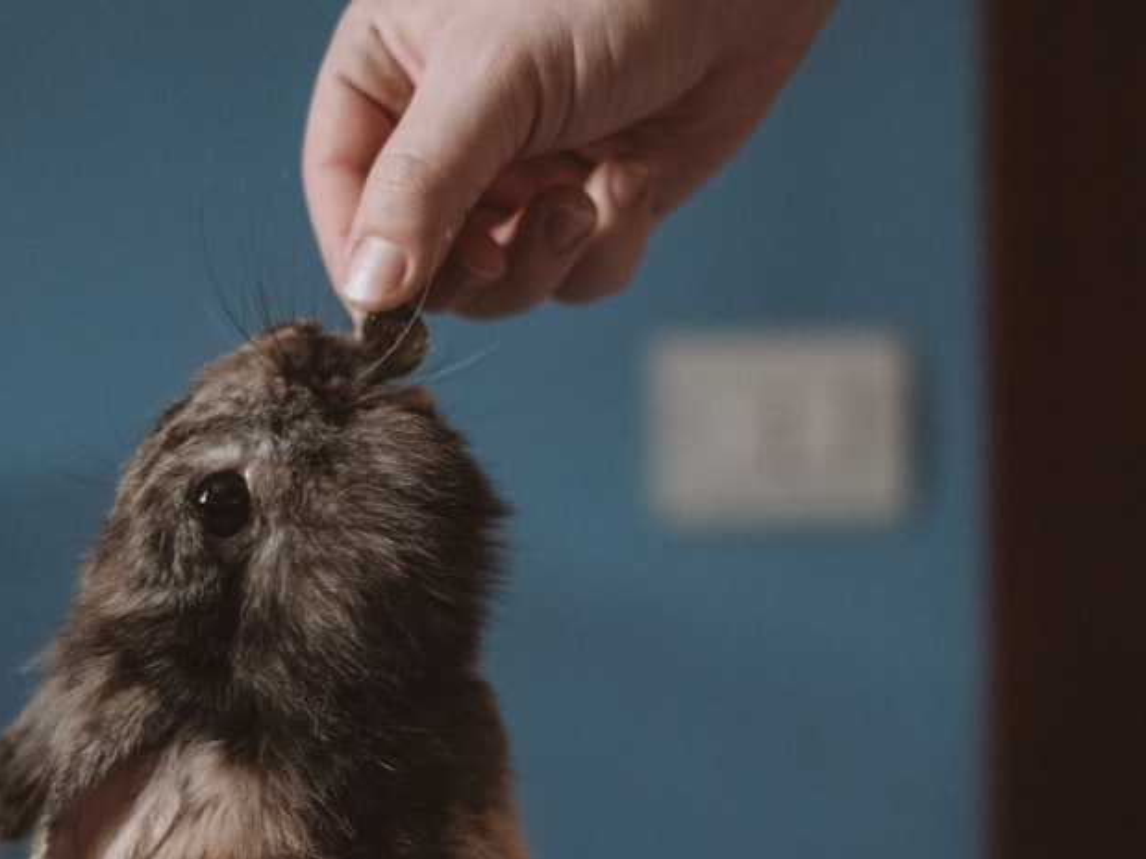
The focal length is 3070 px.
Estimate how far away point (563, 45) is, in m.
0.895
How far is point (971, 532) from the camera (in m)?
1.403
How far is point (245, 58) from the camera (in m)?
1.358
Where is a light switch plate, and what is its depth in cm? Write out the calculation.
Pixel: (782, 430)
Opposite edges: (650, 430), (911, 428)
Size in pixels = √((911 − 650)² + (430 − 428)²) = 261 px
Physical size ≈ 11.8 cm
Depth = focal length × physical size ÷ size in pixels = 3070 × 11.8 ÷ 261 = 138.8 cm
